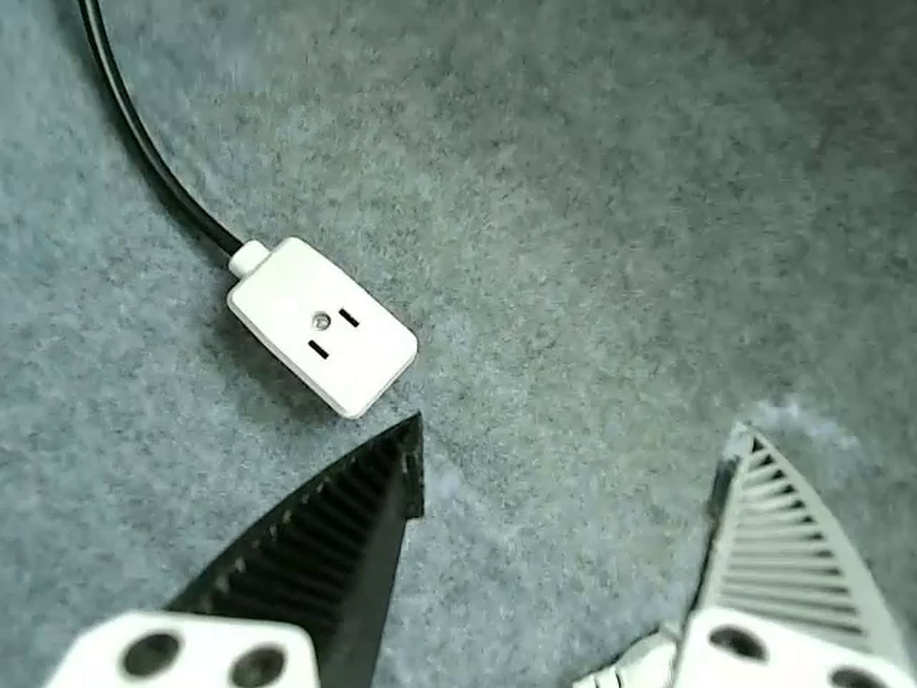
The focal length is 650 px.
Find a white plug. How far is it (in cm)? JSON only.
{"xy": [301, 304], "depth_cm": 18.2}
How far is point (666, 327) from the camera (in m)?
0.223
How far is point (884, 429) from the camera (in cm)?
23.4
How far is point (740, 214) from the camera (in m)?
0.232
